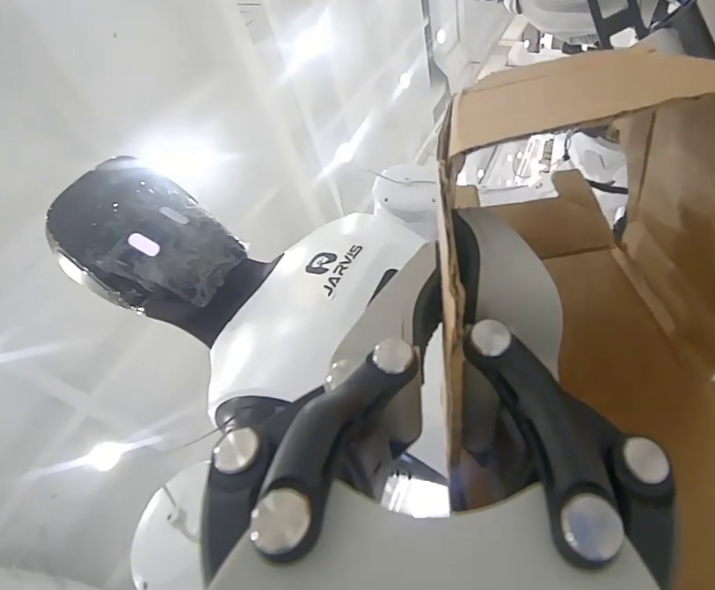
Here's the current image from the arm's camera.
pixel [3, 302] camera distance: 3231 mm
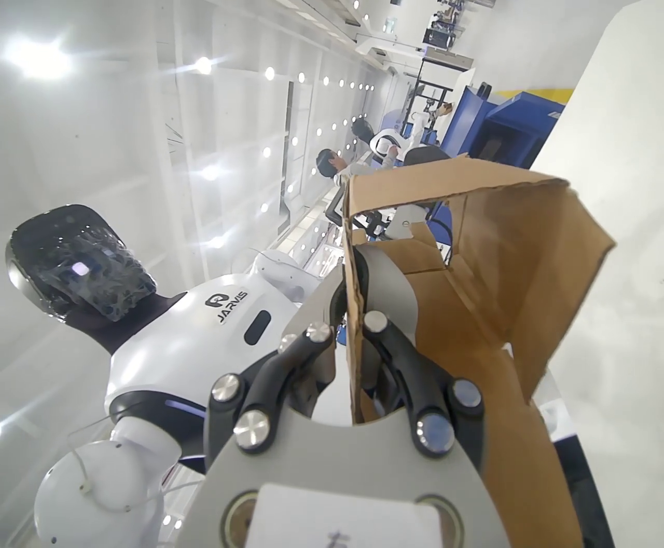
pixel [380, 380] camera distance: 84 mm
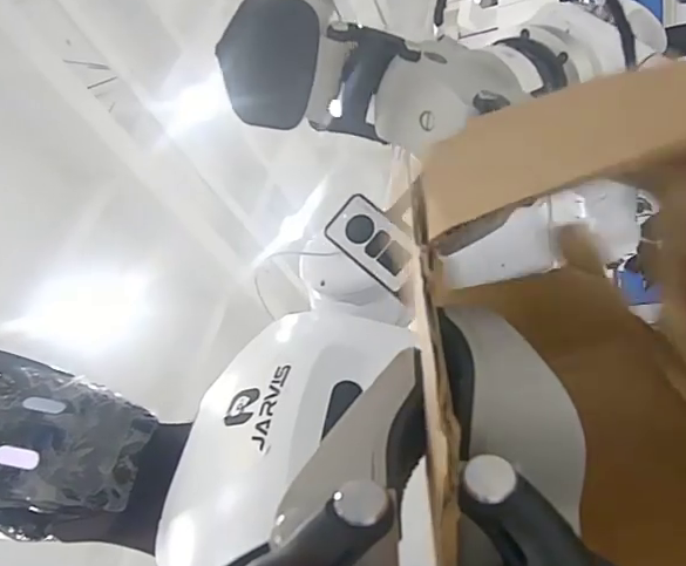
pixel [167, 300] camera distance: 4180 mm
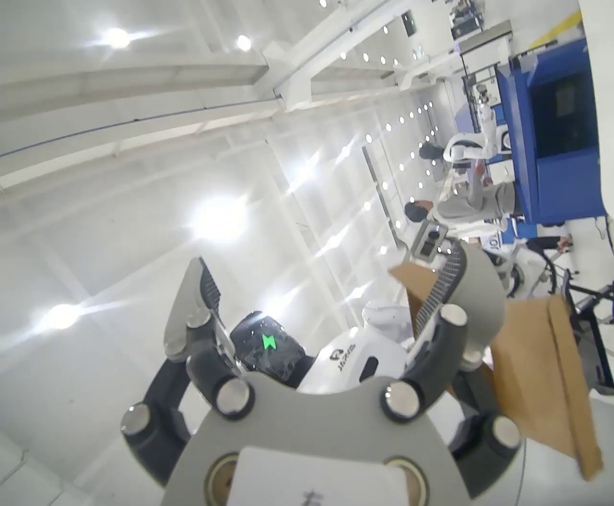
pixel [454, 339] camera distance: 76 mm
